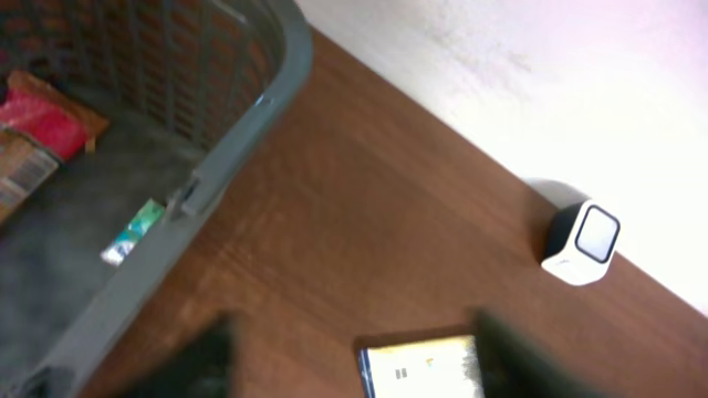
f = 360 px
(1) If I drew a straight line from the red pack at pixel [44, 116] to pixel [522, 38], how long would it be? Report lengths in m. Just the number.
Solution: 0.579
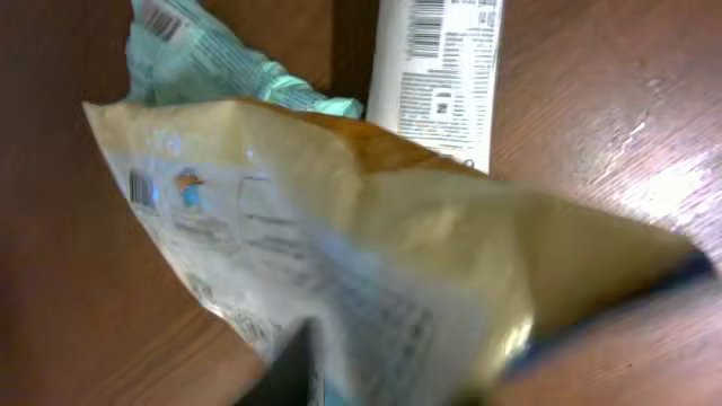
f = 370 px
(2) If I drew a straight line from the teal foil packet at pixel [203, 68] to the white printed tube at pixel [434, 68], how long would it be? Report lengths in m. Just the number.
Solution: 0.113
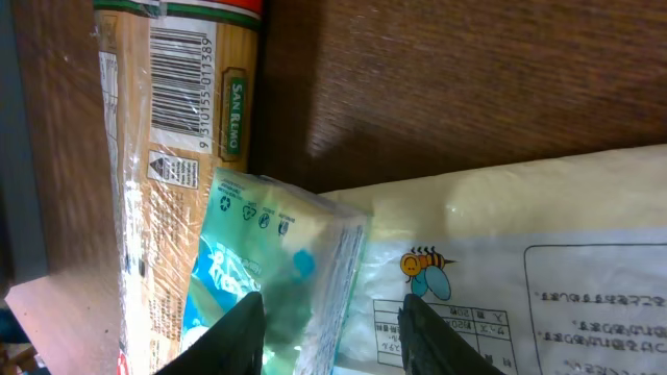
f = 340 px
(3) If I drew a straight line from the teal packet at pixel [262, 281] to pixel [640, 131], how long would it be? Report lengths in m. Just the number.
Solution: 0.099
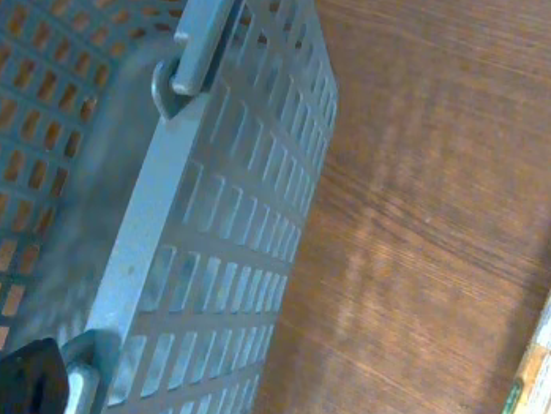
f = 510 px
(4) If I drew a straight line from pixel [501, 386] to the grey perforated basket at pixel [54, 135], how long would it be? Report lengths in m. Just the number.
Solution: 0.418
